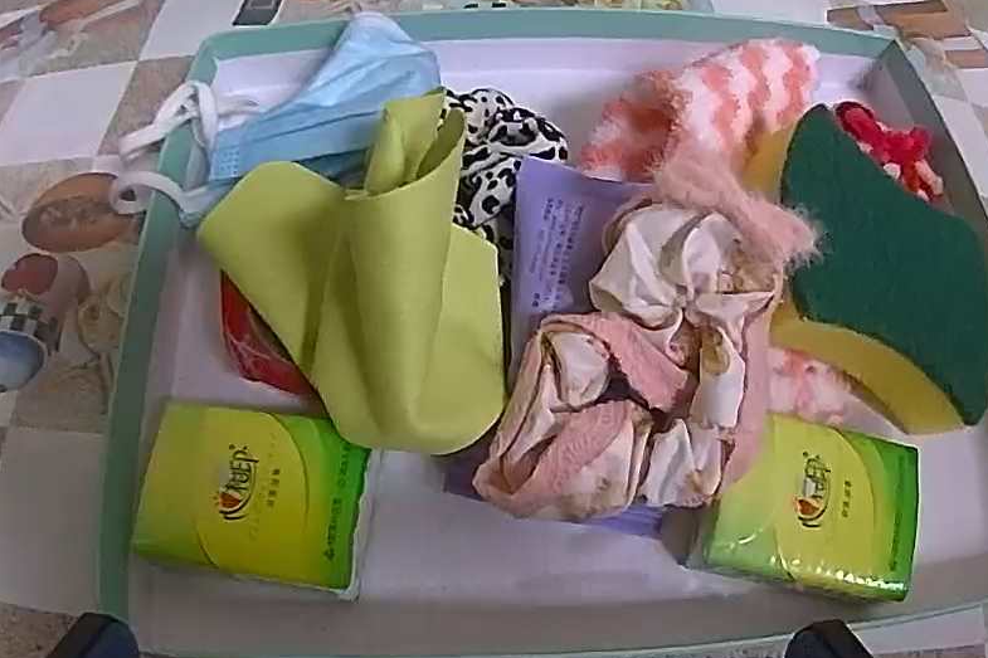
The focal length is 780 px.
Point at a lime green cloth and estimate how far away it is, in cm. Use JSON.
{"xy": [366, 282], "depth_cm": 17.7}
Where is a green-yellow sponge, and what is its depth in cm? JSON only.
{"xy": [891, 298], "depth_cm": 19.4}
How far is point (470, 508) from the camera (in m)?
0.223
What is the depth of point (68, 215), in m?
0.282
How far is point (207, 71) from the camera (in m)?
0.279
